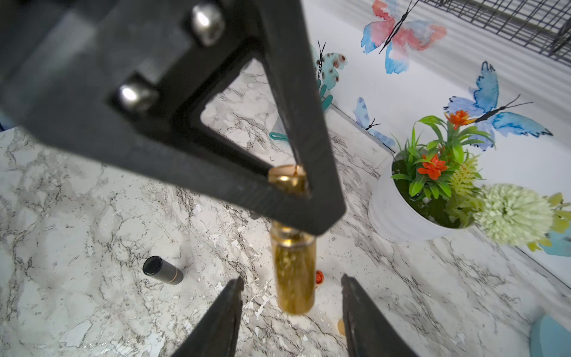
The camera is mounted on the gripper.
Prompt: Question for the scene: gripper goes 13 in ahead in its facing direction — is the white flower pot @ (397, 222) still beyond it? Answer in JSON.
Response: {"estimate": false}

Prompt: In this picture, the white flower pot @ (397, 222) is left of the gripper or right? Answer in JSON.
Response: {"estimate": "right"}

